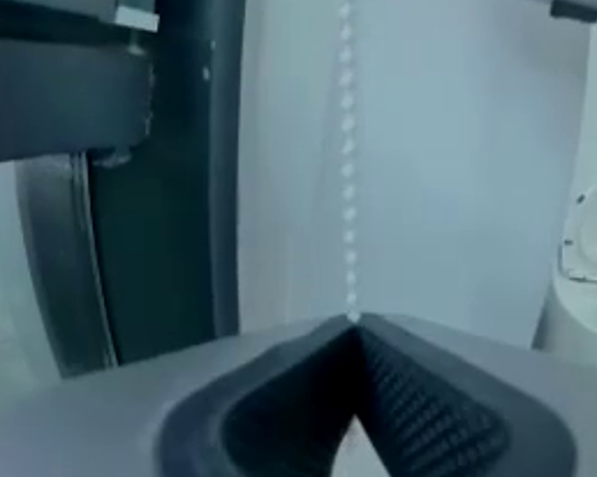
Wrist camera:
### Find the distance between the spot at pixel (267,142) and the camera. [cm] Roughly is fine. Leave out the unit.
24

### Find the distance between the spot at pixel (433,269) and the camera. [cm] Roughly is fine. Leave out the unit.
23

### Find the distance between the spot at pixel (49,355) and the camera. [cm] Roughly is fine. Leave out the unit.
44

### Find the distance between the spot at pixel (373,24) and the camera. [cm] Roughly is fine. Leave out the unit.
19

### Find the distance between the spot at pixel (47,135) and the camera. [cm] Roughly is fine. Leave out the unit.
17

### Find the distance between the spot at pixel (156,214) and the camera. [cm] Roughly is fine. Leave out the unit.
26

